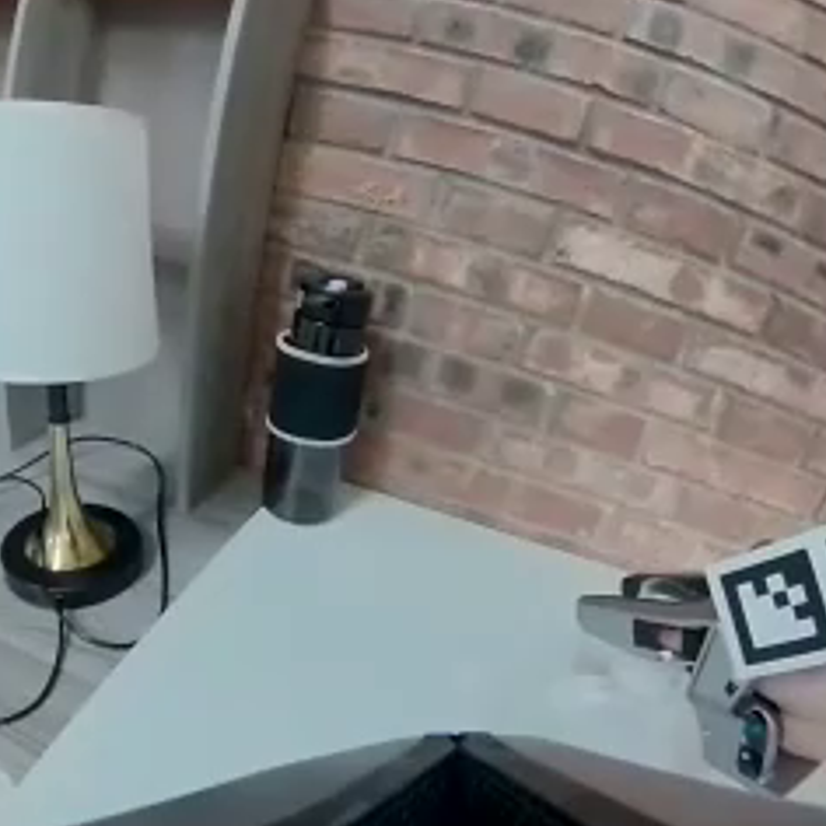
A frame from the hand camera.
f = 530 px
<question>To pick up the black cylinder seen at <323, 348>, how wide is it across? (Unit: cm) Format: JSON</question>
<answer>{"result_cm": 8.6}</answer>
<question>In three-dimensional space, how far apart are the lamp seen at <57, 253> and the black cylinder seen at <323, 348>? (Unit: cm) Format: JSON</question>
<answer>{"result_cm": 23.6}</answer>
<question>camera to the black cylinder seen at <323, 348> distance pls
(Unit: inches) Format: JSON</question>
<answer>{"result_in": 18.3}</answer>
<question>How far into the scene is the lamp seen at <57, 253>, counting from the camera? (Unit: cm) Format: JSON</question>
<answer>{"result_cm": 26.7}</answer>
